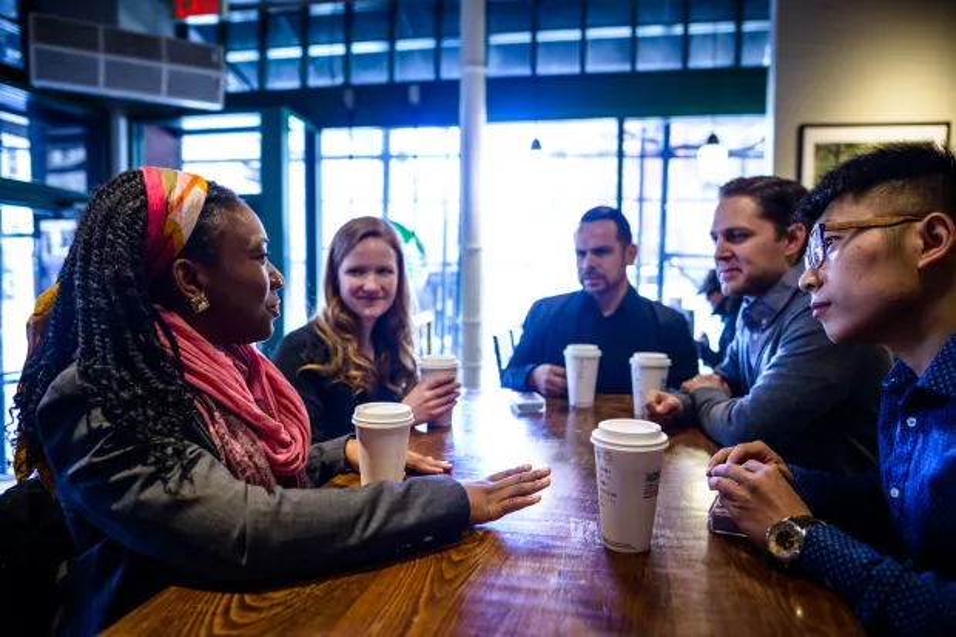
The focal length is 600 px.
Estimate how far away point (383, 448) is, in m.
1.216
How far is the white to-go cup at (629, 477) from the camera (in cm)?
99.3
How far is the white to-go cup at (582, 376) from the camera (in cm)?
211.3
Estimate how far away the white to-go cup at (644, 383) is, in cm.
193.8
